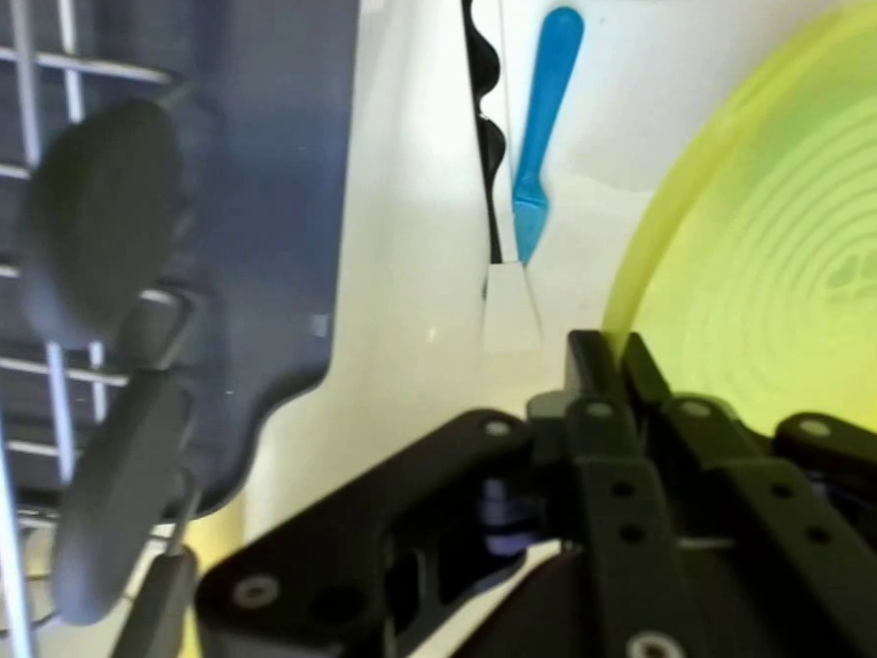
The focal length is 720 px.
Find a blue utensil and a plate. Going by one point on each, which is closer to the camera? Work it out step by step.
Blue utensil: at (552, 81), depth: about 39.1 cm
Plate: at (859, 208), depth: about 18.3 cm
Depths: 18.3 < 39.1
Closer: plate
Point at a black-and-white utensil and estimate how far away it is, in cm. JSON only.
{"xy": [483, 66], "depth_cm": 38.9}
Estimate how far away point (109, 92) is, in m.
0.204
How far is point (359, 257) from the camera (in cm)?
44.1
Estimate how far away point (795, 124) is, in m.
0.160
